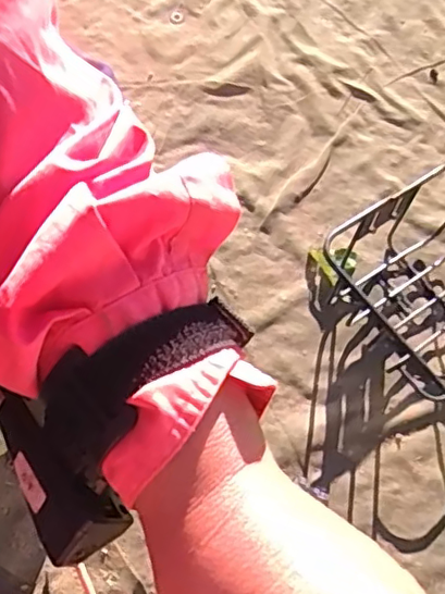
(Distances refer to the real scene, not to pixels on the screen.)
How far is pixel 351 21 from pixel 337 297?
51.8 centimetres

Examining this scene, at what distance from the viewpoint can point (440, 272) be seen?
88.7cm

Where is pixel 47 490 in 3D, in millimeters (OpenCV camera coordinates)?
(-70, 76, 249)

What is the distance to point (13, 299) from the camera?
20.0 centimetres

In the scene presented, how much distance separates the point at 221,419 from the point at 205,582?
0.05 meters

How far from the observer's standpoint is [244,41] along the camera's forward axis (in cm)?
102.2

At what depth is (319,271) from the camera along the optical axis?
861 mm

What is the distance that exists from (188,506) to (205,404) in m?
0.03

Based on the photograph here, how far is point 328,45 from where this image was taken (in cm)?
105.4

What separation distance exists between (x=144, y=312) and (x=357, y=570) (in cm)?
11.1

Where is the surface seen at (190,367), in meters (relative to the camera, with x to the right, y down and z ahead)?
(-0.011, 0.024, 0.218)

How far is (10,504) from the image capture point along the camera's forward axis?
67.0 cm

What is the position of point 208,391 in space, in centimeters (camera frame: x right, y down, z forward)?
(-0.5, 3.2, 21.7)

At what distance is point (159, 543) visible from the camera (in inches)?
8.56

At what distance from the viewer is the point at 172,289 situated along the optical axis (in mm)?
228

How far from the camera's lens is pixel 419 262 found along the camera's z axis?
0.90 m

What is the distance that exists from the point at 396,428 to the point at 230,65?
59.1cm
